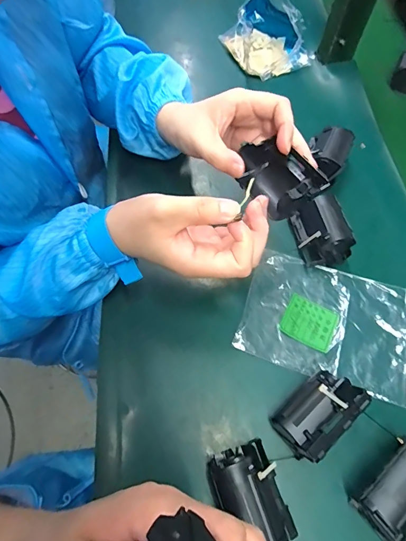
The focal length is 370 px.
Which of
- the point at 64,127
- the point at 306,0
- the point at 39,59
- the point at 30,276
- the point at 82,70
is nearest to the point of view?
the point at 30,276

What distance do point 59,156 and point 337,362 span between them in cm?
34.9

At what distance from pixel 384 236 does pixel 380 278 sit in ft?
0.167

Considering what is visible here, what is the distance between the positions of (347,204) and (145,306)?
0.834 feet

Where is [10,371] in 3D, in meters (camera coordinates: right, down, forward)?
(-0.532, 0.278, 1.027)

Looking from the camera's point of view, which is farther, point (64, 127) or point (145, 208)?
point (64, 127)

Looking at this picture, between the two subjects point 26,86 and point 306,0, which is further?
point 306,0

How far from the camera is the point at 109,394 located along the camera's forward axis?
32.9 centimetres

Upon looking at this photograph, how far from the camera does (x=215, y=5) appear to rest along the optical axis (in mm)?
643

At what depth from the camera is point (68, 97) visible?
37.8cm

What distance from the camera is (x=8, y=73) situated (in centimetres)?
31.3

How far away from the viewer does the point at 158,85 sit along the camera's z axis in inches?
14.53

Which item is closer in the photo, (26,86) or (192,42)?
(26,86)

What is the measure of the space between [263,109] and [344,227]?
147mm

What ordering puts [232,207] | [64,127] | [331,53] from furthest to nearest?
[331,53] > [64,127] > [232,207]

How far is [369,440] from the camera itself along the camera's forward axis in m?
0.327

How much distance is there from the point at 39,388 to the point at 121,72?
90.0cm

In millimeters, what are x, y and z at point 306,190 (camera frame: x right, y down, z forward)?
(81, -62, 283)

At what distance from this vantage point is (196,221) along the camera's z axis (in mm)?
268

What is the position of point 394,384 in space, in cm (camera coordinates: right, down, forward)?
(17.7, 10.5, 34.2)

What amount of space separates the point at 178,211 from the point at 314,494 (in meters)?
0.256

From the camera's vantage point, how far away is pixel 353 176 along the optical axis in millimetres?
438

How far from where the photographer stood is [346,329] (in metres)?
0.366
